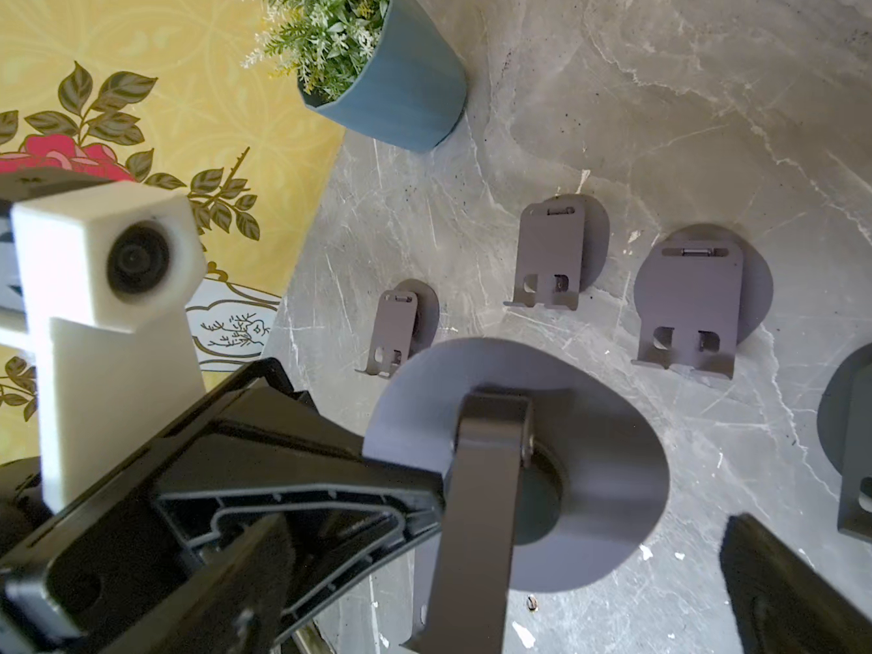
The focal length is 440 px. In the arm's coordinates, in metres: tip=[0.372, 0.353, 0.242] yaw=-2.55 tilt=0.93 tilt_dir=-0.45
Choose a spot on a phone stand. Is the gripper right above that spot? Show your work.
Phone stand: pixel (604, 437)
Going straight down, the gripper lands at: (500, 541)
Gap right in the image ≈ 0.015 m
Gap up in the image ≈ 0.021 m
Image right, in the arm's axes = (cos(yaw), sin(yaw)) = (cos(-2.55), sin(-2.55)) = (-0.830, -0.558)
Image up, in the arm's axes = (-sin(yaw), cos(yaw)) = (0.558, -0.830)
Move = gap right × image right + gap up × image up = 0.015 × (-0.830, -0.558) + 0.021 × (0.558, -0.830) = (-0.001, -0.026) m
Goal = tip + move = (0.372, 0.353) + (-0.001, -0.026) = (0.371, 0.327) m
Distance to move = √((-0.001)² + (-0.026)²) = 0.026 m
Lined up (within 0.02 m)? 0.026 ≥ 0.02, so no
